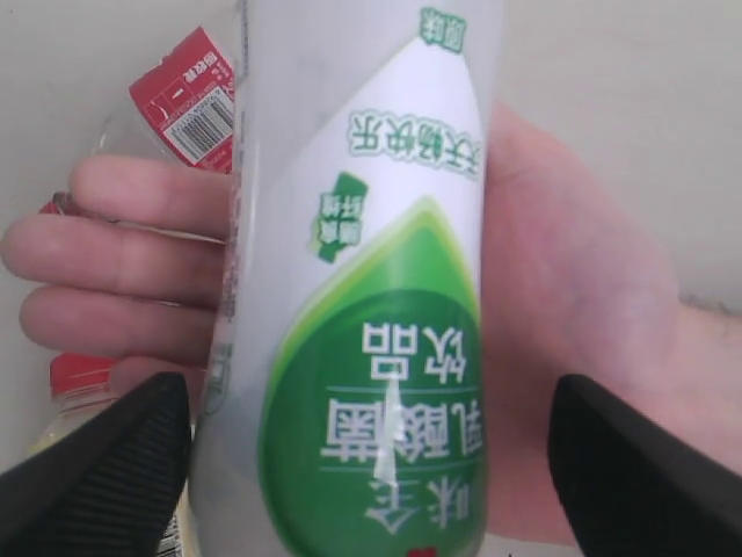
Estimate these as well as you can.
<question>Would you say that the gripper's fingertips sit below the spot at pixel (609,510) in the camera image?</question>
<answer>No.</answer>
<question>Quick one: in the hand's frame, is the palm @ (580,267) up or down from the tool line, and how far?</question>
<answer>You'd move 27 mm up.</answer>
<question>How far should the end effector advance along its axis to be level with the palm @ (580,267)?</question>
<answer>About 17 mm.</answer>
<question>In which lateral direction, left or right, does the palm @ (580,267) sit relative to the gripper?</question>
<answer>I'm going with right.</answer>
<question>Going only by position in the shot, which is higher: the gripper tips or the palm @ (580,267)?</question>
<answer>The palm @ (580,267) is higher in the shot.</answer>
